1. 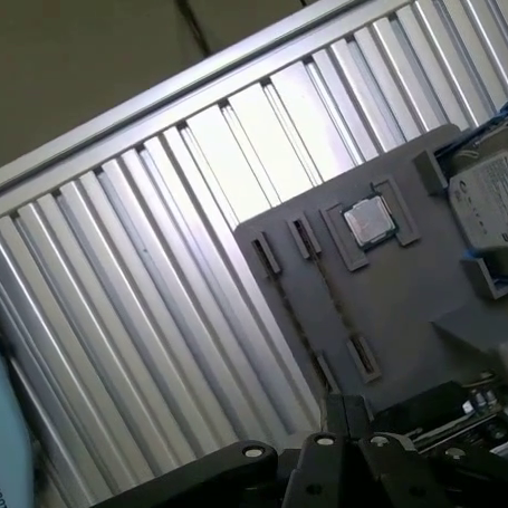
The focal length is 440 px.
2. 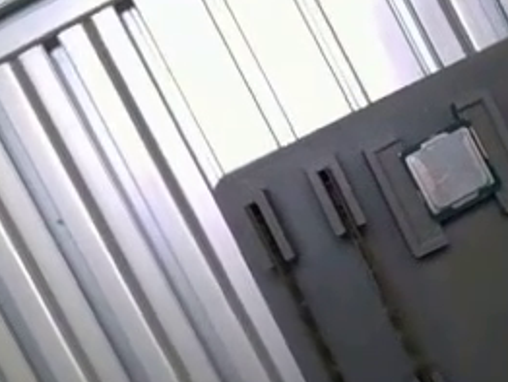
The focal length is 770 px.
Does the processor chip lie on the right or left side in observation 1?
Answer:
right
